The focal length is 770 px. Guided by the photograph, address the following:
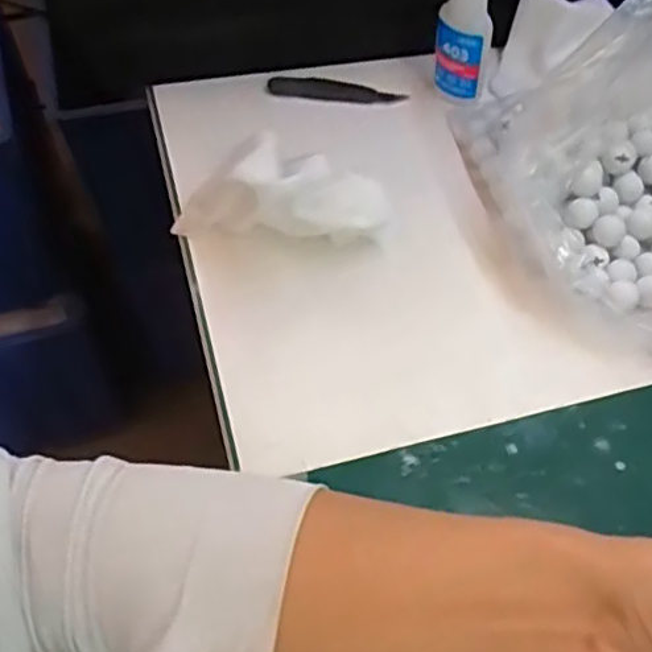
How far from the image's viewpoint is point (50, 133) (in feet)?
3.032

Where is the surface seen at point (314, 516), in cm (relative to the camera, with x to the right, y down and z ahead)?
(-0.3, 6.9, 27.2)

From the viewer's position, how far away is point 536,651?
9.45 inches

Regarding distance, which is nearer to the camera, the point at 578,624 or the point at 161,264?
the point at 578,624

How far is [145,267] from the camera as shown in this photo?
3.587 feet

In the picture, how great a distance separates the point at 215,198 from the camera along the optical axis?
40.4cm

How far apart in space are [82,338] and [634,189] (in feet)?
2.916

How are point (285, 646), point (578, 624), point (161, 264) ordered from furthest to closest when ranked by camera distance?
point (161, 264) > point (285, 646) > point (578, 624)

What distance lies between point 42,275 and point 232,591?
896mm

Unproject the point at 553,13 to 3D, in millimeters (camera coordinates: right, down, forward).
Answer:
(154, -206, 522)

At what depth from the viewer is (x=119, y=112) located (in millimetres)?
956

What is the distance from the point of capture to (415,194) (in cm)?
47.3

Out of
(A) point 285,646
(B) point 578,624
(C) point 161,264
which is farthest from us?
(C) point 161,264

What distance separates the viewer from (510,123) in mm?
440

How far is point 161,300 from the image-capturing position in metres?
1.134

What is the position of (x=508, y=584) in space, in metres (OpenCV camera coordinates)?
(0.060, 0.085, 0.240)

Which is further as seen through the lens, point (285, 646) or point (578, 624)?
point (285, 646)

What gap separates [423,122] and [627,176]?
0.136 m

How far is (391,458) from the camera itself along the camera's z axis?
13.59 inches

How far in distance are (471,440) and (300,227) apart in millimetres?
142

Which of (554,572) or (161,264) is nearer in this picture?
(554,572)

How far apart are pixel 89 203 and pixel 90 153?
0.073 metres

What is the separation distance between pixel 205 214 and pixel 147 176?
61.1 centimetres
